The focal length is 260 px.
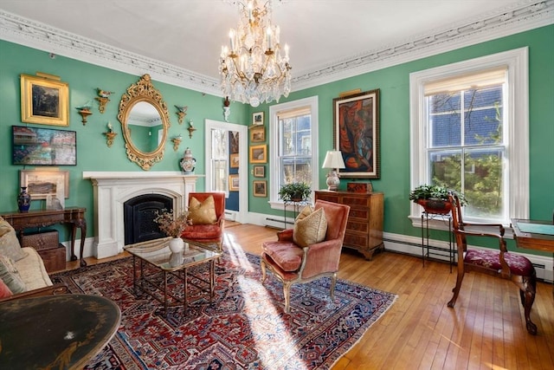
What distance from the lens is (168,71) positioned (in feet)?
16.0

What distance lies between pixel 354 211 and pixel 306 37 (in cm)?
265

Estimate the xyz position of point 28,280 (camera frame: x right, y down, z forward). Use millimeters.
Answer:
(-1994, 766, 2127)

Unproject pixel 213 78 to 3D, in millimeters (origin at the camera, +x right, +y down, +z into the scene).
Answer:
(-1312, -2195, 5453)

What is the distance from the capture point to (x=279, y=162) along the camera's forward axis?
586 centimetres

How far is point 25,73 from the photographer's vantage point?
3.53m

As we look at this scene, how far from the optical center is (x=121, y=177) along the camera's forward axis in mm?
4086

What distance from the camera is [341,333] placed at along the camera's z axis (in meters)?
2.12

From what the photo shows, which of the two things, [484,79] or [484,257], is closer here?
[484,257]

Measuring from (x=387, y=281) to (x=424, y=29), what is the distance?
3382 millimetres

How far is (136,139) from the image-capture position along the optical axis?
180 inches

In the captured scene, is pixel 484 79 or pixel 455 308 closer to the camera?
pixel 455 308

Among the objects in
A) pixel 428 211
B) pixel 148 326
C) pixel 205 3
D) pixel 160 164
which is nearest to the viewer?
pixel 148 326

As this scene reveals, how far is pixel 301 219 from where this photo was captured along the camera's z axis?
2.79m

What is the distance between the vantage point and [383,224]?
14.2 feet

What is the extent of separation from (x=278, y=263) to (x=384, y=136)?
9.45ft

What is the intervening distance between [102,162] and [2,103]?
1300 millimetres

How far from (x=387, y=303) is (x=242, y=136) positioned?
15.6ft

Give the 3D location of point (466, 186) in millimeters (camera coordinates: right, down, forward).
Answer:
(2602, 24, 3639)

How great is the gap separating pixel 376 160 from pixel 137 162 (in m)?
4.07

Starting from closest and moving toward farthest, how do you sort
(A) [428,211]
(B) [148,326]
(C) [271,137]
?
(B) [148,326], (A) [428,211], (C) [271,137]

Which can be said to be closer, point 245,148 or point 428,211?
point 428,211

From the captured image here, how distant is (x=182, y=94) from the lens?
5.16m
